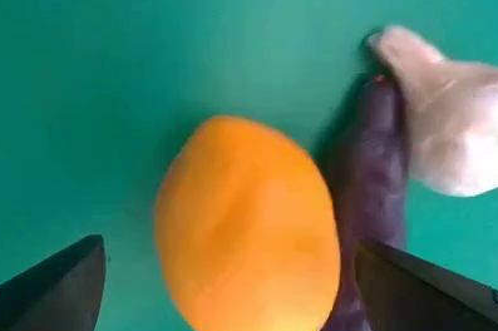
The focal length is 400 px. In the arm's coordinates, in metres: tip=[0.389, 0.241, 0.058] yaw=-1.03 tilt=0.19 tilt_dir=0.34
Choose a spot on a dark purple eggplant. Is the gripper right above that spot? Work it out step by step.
Dark purple eggplant: at (368, 210)
Where the gripper would land: (233, 254)
Error right in the picture ~ 0.052 m
Error up in the picture ~ 0.005 m
Picture right, in the arm's axes = (cos(yaw), sin(yaw)) = (cos(-1.03), sin(-1.03)) = (0.515, -0.857)
Picture up, in the arm's axes = (-sin(yaw), cos(yaw)) = (0.857, 0.515)
Move = error right * picture right + error up * picture up = 0.052 * (0.515, -0.857) + 0.005 * (0.857, 0.515) = (0.031, -0.042) m
Target = tip + move = (0.389, 0.241) + (0.031, -0.042) = (0.420, 0.199) m
Length of the move = sqrt(0.031**2 + (-0.042)**2) = 0.052 m
Lined up (within 0.02 m)? 0.052 >= 0.02, so no
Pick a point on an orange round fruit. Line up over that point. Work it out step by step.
Orange round fruit: at (249, 235)
Where the gripper would land: (233, 254)
Error right in the picture ~ 0.004 m
Error up in the picture ~ 0.006 m
Picture right, in the arm's axes = (cos(yaw), sin(yaw)) = (cos(-1.03), sin(-1.03)) = (0.515, -0.857)
Picture up, in the arm's axes = (-sin(yaw), cos(yaw)) = (0.857, 0.515)
Move = error right * picture right + error up * picture up = 0.004 * (0.515, -0.857) + 0.006 * (0.857, 0.515) = (0.007, 0.000) m
Target = tip + move = (0.389, 0.241) + (0.007, 0.000) = (0.396, 0.241) m
Length of the move = sqrt(0.007**2 + 0.000**2) = 0.007 m
Lined up already (within 0.02 m)? 0.007 < 0.02, so yes
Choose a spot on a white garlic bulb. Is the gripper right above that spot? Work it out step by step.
White garlic bulb: at (474, 109)
Where the gripper would land: (233, 254)
Error right in the picture ~ 0.075 m
Error up in the picture ~ 0.039 m
Picture right, in the arm's axes = (cos(yaw), sin(yaw)) = (cos(-1.03), sin(-1.03)) = (0.515, -0.857)
Picture up, in the arm's axes = (-sin(yaw), cos(yaw)) = (0.857, 0.515)
Move = error right * picture right + error up * picture up = 0.075 * (0.515, -0.857) + 0.039 * (0.857, 0.515) = (0.072, -0.044) m
Target = tip + move = (0.389, 0.241) + (0.072, -0.044) = (0.461, 0.197) m
Length of the move = sqrt(0.072**2 + (-0.044)**2) = 0.084 m
Lined up (within 0.02 m)? 0.084 >= 0.02, so no
